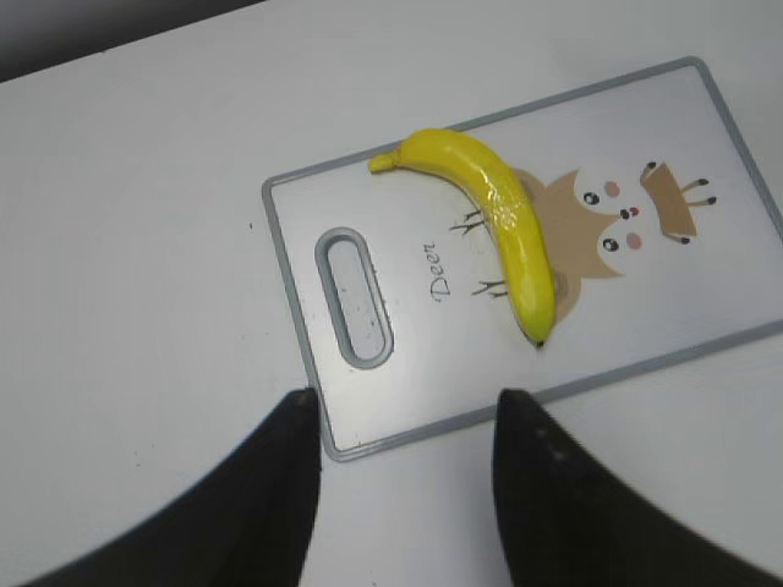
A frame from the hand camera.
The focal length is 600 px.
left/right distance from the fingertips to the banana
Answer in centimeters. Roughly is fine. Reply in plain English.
The horizontal offset in the image from the tool tip to the banana is 4 cm to the right.

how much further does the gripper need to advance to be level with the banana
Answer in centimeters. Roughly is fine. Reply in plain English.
The fingertips would draw level with the banana after a forward move of 33 cm.

